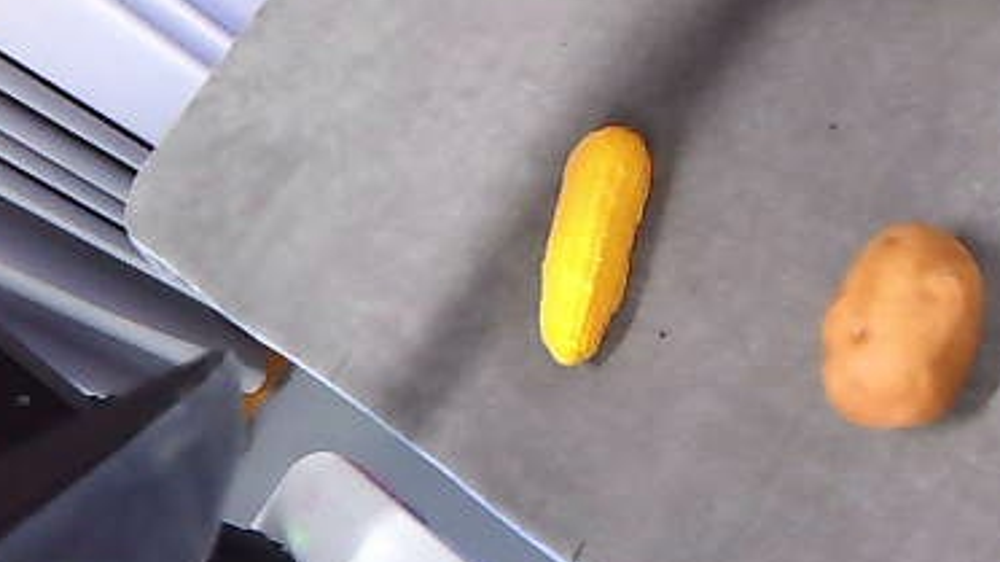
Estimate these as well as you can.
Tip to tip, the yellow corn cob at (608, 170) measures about 0.131 metres.
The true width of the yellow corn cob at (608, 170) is 0.044 metres.
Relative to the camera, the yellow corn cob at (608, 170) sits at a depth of 0.649 metres.
